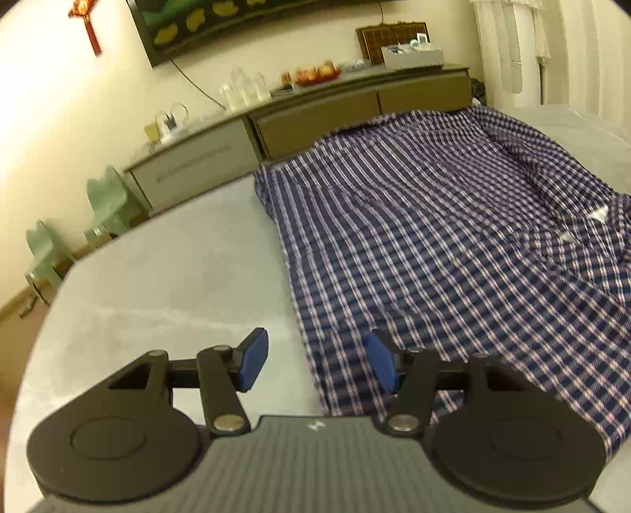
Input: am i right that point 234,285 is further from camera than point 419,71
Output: no
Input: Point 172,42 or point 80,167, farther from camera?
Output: point 80,167
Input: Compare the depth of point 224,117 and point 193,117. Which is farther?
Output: point 193,117
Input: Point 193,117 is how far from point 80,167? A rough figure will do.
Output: 82 cm
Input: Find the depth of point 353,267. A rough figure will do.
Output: 24 cm
